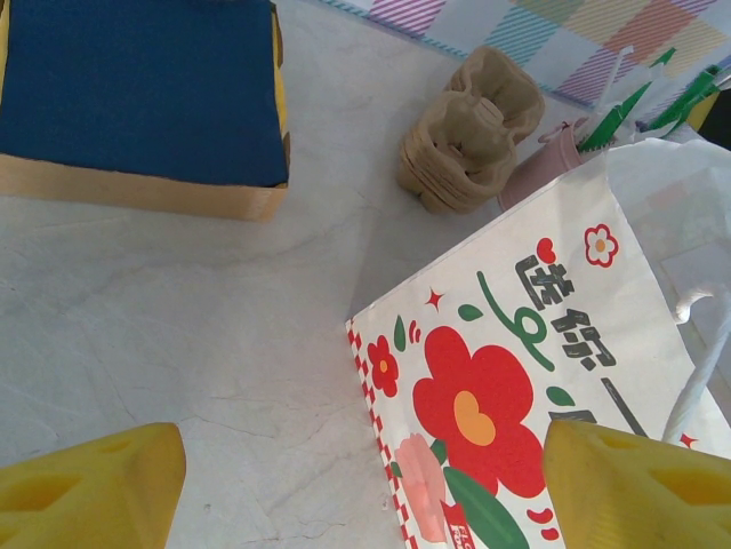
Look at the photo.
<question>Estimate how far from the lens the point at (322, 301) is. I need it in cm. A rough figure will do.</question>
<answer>About 40 cm</answer>
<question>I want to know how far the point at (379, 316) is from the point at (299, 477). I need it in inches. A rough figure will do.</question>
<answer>About 5 in</answer>
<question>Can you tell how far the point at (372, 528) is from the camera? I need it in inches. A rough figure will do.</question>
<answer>About 14 in</answer>
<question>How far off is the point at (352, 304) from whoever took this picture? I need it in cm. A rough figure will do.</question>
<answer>About 41 cm</answer>
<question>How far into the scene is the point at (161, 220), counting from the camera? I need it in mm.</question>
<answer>About 358 mm</answer>
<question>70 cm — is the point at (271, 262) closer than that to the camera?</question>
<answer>Yep</answer>
